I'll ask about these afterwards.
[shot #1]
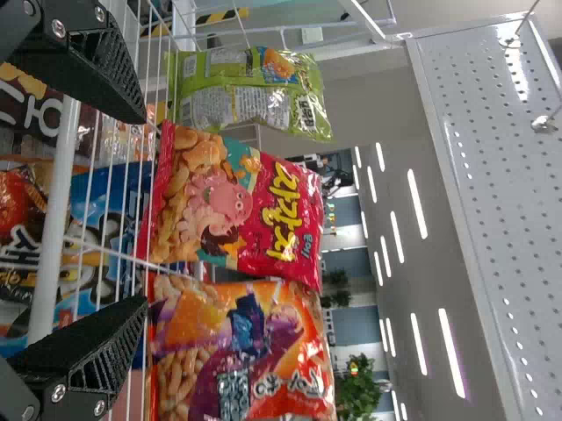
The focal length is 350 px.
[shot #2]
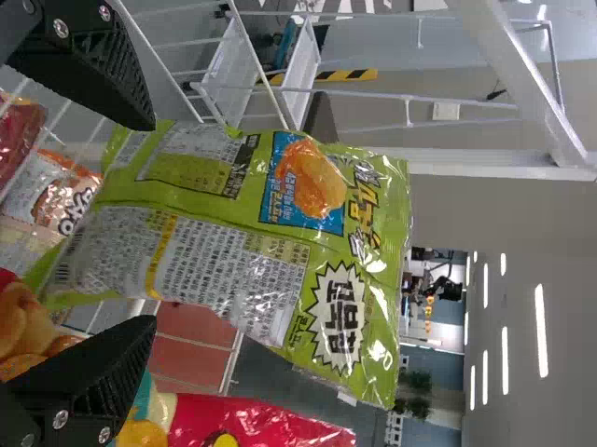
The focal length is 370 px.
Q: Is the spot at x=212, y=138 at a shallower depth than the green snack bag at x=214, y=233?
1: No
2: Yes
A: 1
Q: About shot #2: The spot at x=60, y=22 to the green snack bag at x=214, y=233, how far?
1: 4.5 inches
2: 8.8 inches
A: 1
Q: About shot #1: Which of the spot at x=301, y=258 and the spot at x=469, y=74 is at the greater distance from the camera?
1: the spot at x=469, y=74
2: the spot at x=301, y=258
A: 1
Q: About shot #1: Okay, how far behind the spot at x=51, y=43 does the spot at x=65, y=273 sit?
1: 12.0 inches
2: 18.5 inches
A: 1
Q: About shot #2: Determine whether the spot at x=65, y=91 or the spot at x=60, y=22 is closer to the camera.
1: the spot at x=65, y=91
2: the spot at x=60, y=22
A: 2
